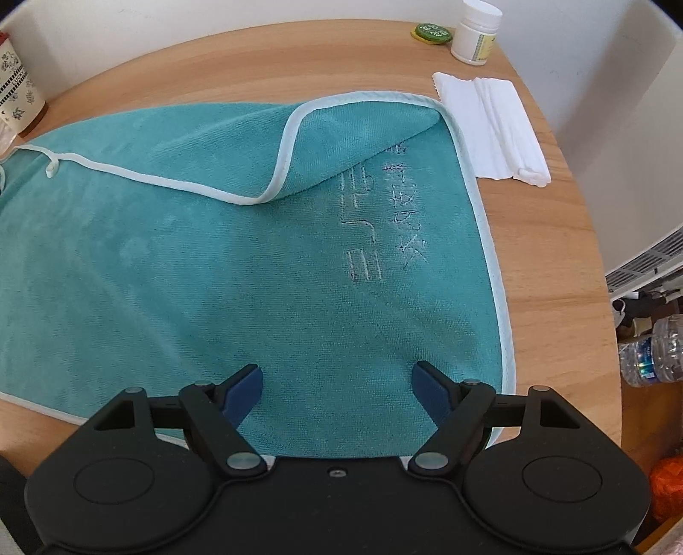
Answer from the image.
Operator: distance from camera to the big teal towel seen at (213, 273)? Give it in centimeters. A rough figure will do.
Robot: It's roughly 17cm from the lens.
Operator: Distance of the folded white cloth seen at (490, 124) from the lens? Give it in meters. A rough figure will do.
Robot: 0.21m or so.
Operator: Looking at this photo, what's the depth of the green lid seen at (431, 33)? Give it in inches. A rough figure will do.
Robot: Somewhere near 9in.
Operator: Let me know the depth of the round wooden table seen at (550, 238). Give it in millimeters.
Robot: The camera is 180mm from the round wooden table seen at (550, 238).
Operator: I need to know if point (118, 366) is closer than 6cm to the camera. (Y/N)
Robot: N
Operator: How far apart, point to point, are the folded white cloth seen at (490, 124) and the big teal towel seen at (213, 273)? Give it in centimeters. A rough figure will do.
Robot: Approximately 23cm.
